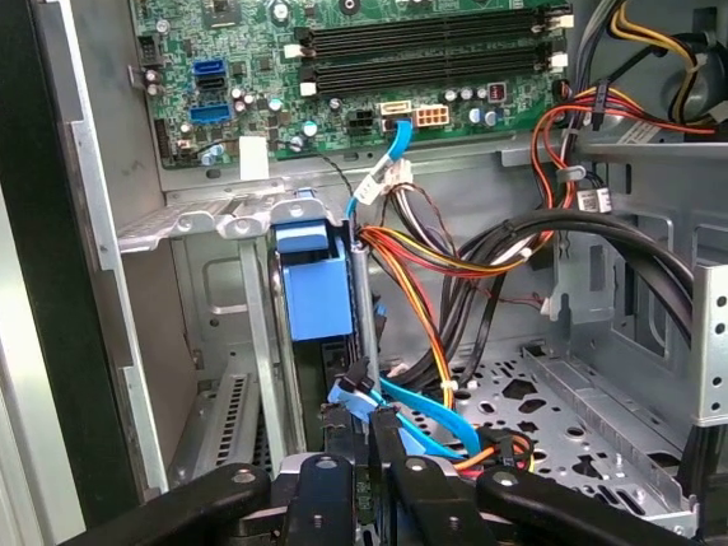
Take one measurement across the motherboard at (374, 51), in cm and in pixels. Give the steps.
Real size ≈ 23.9 cm
Edge pixels: (140, 51), (563, 51)
Size in pixels = 563 − 140 = 423 px
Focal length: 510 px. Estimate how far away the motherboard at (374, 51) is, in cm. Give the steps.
Depth = focal length × real size / size in pixels = 510 × 23.9 / 423 = 28.8 cm
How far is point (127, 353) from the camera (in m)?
0.162
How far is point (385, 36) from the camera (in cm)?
29.0
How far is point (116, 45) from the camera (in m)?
0.258
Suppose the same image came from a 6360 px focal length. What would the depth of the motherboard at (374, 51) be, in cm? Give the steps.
Depth = focal length × real size / size in pixels = 6360 × 23.9 / 423 = 359.3 cm
